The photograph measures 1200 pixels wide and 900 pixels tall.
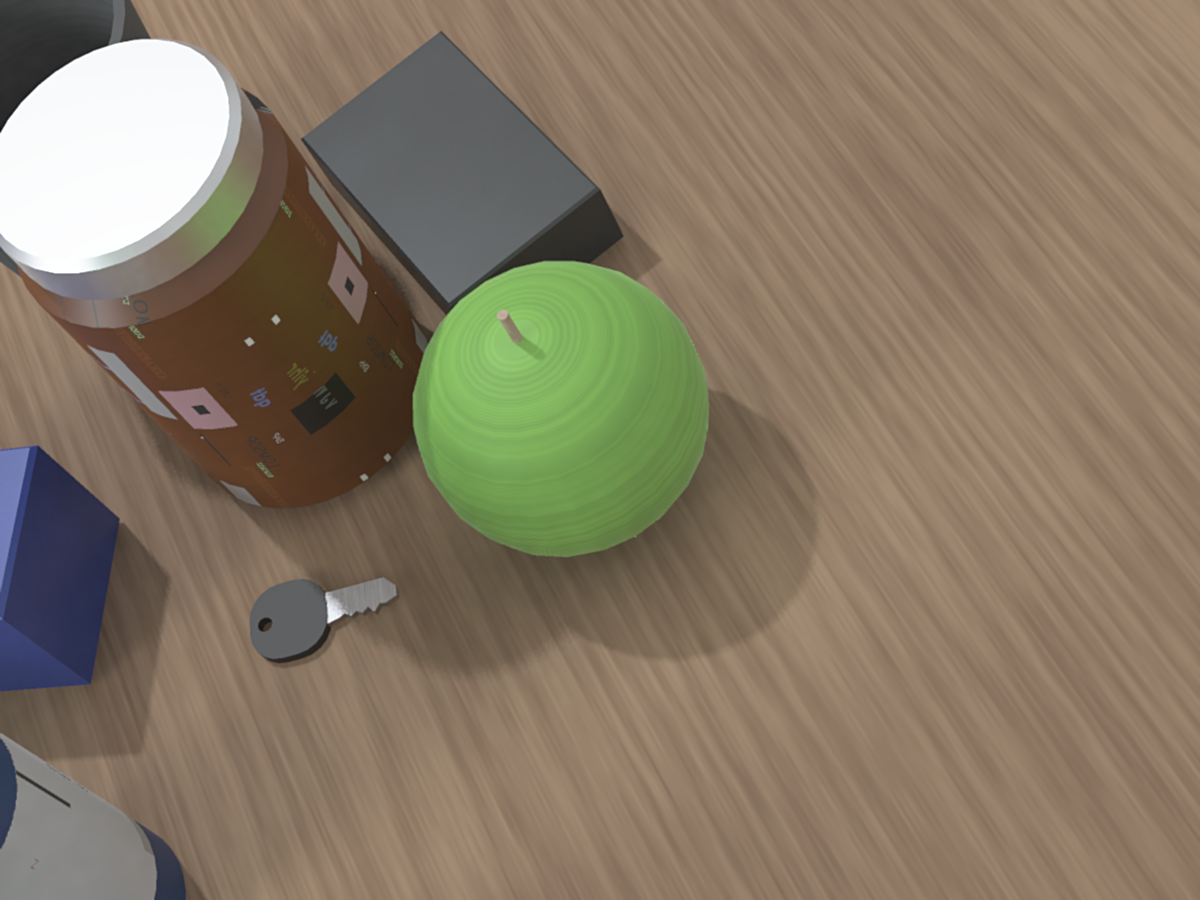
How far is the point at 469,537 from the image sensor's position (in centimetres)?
49.6

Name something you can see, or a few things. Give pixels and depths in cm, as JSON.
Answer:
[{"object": "box", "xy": [458, 176], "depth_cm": 52.2}]

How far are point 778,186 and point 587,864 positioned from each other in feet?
0.607

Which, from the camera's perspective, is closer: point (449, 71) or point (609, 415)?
point (609, 415)

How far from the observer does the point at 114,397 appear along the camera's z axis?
1.808ft

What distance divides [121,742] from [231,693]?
0.031 metres

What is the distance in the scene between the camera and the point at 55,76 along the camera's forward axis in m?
0.448

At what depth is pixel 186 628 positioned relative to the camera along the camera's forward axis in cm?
50.7

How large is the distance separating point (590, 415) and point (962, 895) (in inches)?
5.09

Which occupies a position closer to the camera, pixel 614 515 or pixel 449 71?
pixel 614 515

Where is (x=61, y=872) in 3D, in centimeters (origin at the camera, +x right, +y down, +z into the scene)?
(-11.5, 9.0, 42.2)

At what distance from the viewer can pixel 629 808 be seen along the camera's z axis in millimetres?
449

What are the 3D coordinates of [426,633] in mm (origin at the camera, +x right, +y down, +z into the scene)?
(-43, 45, 486)

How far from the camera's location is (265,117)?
1.472 feet

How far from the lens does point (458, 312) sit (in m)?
0.456

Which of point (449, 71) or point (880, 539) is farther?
point (449, 71)

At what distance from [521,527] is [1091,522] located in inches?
5.08

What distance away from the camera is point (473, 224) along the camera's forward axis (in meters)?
0.513
